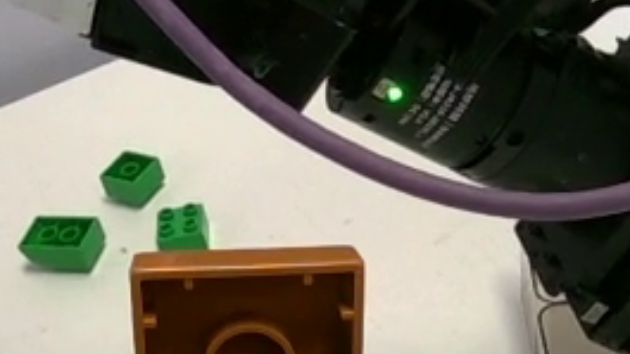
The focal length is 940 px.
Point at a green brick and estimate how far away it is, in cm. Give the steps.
Position in the image: (58, 243)
Opposite edges: (20, 244), (103, 244)
Apparent size = 103 - 20 = 83 px
Real size: about 5.7 cm
Depth = focal length * real size / apparent size = 940 * 5.7 / 83 = 64.6 cm
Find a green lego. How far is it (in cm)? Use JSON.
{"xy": [179, 224], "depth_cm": 61.3}
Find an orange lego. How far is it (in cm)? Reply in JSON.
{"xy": [248, 333], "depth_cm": 12.9}
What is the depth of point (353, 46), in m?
0.30
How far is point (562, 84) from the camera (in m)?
0.30
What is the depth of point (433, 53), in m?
0.29
